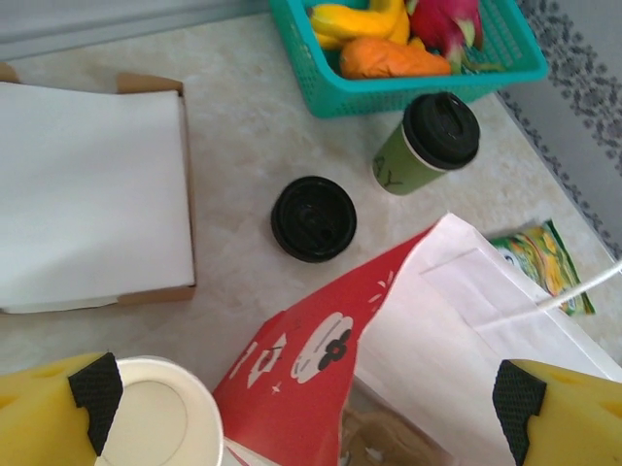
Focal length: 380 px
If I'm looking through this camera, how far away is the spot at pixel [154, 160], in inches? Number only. 13.9
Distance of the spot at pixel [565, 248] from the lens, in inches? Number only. 20.6
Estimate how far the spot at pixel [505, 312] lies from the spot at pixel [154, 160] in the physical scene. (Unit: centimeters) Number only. 31.0
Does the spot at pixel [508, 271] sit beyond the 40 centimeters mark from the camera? Nope.
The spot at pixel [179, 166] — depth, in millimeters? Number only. 355
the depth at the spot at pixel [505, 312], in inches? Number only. 7.0
